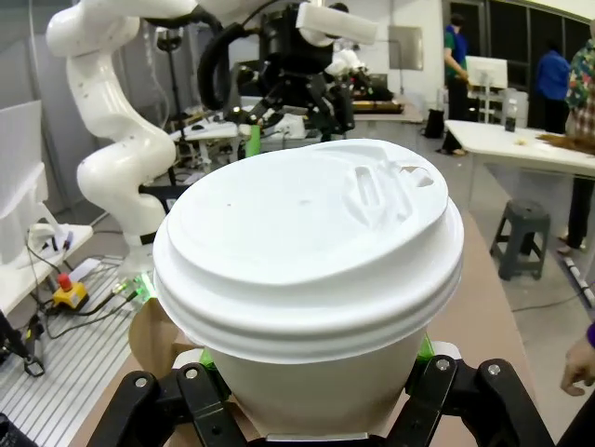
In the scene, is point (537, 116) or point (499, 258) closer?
point (499, 258)

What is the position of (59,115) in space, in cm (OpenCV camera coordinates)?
(-220.7, -107.6, 245.8)

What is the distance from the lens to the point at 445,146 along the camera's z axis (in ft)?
13.122

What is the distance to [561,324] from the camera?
1459 millimetres

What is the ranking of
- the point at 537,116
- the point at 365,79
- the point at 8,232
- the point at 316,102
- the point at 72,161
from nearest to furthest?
1. the point at 316,102
2. the point at 8,232
3. the point at 365,79
4. the point at 72,161
5. the point at 537,116

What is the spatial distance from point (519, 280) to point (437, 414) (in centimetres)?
229.4

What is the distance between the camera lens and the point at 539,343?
55.14 inches

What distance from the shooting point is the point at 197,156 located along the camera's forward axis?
2441 mm

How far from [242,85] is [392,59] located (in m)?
6.141

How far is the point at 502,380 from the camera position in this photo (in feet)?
0.268

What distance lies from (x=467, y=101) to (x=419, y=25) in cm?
231.7

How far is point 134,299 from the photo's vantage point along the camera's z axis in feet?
2.566

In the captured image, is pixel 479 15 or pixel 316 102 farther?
pixel 479 15

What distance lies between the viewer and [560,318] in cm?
149.3

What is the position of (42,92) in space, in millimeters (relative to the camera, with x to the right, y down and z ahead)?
(-2269, -1237, 2200)

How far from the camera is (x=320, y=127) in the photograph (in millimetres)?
380

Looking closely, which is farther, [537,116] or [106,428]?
[537,116]

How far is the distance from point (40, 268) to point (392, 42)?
619.1cm

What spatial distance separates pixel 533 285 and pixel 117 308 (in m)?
2.239

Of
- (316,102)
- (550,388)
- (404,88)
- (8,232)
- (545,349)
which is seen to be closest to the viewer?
(316,102)

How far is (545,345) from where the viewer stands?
4.504 feet

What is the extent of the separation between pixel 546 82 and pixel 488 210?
2223 mm

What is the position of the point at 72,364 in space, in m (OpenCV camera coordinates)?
(-0.518, 0.305, 0.615)
